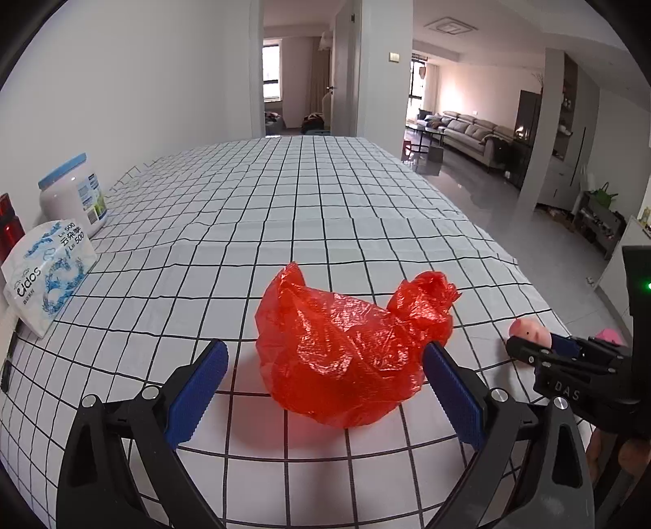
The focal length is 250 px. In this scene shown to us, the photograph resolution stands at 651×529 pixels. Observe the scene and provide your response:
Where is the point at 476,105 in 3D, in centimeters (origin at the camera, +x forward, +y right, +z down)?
(371.9, 322.0, -357.0)

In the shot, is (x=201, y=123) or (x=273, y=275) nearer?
(x=273, y=275)

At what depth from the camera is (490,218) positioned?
2.04m

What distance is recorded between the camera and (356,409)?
0.334 feet

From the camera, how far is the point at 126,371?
0.15m

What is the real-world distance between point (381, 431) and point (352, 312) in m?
0.09

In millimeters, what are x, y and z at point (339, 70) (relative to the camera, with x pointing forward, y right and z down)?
(1890, 139, -2021)

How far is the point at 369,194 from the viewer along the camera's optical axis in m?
0.41

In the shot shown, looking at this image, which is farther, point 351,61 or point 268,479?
point 351,61

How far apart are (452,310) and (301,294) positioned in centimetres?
16.5

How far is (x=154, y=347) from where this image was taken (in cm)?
17.3

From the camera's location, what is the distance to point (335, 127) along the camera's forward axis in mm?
2418

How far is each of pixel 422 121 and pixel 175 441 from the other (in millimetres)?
6515

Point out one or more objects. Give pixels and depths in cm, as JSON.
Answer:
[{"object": "red bag", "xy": [346, 346], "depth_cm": 10.9}]

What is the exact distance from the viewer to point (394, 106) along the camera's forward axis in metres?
1.66

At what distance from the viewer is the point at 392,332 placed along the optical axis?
0.13 meters

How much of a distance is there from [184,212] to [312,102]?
218.64 inches

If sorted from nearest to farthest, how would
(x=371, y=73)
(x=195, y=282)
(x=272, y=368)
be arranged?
(x=272, y=368) < (x=195, y=282) < (x=371, y=73)
